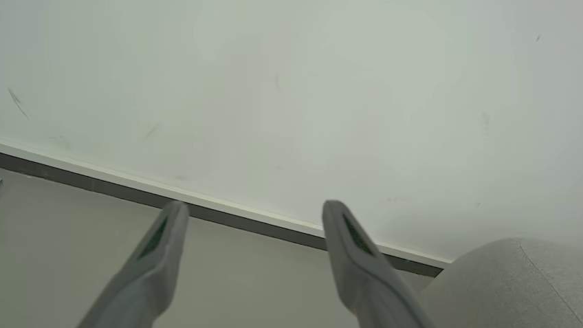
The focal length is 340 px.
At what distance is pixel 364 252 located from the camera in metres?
0.09

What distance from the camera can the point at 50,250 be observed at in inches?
22.15

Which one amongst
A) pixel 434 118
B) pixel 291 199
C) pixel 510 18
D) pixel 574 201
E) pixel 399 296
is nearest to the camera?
pixel 399 296

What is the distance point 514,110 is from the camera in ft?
2.35

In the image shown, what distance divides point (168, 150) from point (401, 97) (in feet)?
1.57

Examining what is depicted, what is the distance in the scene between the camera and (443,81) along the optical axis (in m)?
0.67

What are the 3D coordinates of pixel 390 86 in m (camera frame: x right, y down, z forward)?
(0.182, -0.144, 0.664)

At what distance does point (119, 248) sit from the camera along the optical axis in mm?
631

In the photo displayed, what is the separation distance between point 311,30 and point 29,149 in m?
0.62

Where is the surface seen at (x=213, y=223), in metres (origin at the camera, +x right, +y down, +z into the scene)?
(-0.190, 0.146, 0.798)

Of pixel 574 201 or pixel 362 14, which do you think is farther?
pixel 574 201

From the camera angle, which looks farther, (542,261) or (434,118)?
(434,118)

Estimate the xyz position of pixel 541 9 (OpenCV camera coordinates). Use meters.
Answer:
(0.418, -0.259, 0.619)

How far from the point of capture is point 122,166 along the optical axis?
695 millimetres

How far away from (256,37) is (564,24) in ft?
1.74

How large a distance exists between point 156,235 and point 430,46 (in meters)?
0.65

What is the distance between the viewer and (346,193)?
0.79 metres

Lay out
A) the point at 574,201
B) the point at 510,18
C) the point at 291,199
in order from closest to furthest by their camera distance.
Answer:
the point at 510,18
the point at 291,199
the point at 574,201

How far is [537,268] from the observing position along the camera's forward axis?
54.1cm

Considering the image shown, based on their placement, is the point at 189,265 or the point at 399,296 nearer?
the point at 399,296

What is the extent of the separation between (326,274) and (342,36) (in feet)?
1.74

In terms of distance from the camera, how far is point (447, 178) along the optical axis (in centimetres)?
79.3

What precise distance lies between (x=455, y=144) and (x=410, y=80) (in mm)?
186
